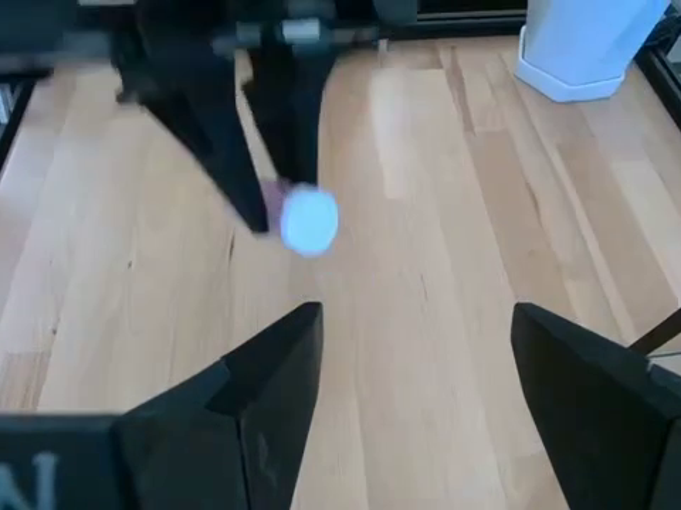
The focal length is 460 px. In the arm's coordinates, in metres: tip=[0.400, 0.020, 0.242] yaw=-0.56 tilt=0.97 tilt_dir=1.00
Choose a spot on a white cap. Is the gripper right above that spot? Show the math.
White cap: at (309, 218)
Going straight down, the gripper lands at: (382, 487)
Gap right in the picture ~ -0.034 m
Gap up in the picture ~ 0.072 m
Picture right, in the arm's axes = (cos(yaw), sin(yaw)) = (cos(-0.56), sin(-0.56)) = (0.847, -0.531)
Picture up, in the arm's axes = (-sin(yaw), cos(yaw)) = (0.531, 0.847)
Move = gap right * picture right + gap up * picture up = -0.034 * (0.847, -0.531) + 0.072 * (0.531, 0.847) = (0.009, 0.079) m
New position = tip + move = (0.400, 0.020) + (0.009, 0.079) = (0.409, 0.099) m
Distance to move = sqrt(0.009**2 + 0.079**2) = 0.080 m
Lined up (within 0.02 m)? 0.080 >= 0.02, so no
